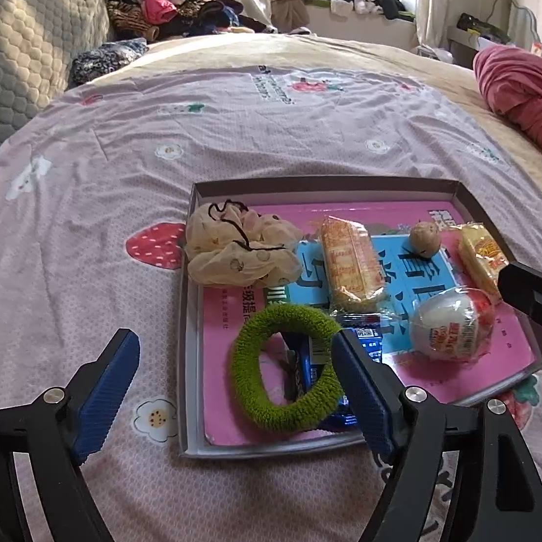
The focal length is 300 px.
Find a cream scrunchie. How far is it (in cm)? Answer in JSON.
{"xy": [238, 252], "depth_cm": 18.5}
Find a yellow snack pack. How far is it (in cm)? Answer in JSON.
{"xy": [481, 260], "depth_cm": 21.0}
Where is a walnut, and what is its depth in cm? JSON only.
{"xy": [425, 238], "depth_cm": 23.1}
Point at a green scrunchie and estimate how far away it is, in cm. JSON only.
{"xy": [250, 400], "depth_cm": 15.8}
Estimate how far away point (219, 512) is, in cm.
12.8
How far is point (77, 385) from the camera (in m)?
0.08
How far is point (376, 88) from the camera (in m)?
0.54
